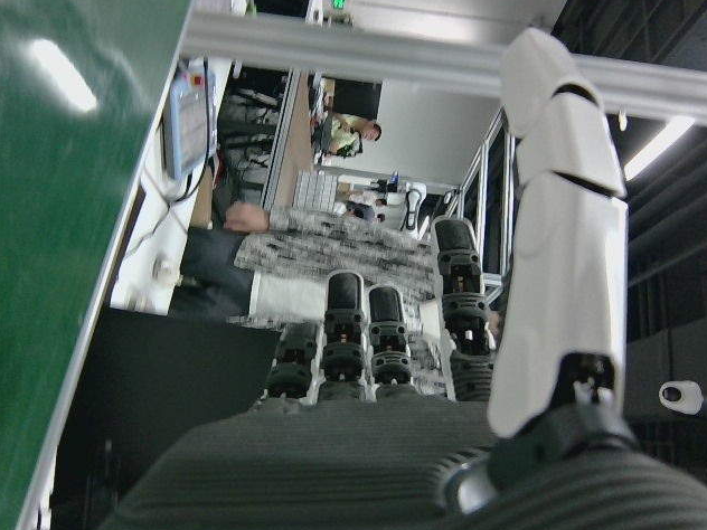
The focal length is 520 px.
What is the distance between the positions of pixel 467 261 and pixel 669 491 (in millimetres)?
151

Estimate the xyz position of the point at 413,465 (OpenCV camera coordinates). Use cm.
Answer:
(1.2, 4.1, 10.5)

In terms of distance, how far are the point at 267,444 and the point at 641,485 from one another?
7.3cm

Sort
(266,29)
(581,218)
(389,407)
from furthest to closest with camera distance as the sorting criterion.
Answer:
(266,29) → (389,407) → (581,218)

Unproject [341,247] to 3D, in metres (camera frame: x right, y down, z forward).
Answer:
(-0.033, -0.048, 1.442)

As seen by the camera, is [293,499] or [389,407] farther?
[389,407]

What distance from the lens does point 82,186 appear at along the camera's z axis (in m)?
0.296

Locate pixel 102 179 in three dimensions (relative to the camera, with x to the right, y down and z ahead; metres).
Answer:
(-0.153, -0.052, 0.317)

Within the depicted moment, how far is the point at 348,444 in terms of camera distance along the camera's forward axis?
0.114m

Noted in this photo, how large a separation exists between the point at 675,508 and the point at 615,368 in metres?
0.025

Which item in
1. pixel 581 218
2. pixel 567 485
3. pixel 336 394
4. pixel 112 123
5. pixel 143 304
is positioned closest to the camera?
pixel 567 485

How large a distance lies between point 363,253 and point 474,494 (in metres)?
1.361

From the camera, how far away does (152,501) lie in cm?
10.2

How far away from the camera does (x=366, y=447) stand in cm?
11.3

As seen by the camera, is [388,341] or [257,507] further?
[388,341]

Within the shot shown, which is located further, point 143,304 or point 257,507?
point 143,304

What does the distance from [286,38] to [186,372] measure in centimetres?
44.3

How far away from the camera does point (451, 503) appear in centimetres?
9.3

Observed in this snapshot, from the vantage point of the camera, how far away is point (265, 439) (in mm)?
117

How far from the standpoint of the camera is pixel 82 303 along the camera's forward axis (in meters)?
0.305

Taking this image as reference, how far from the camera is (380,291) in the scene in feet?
0.859

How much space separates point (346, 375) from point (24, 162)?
0.183 m

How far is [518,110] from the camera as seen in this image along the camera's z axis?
0.465 feet
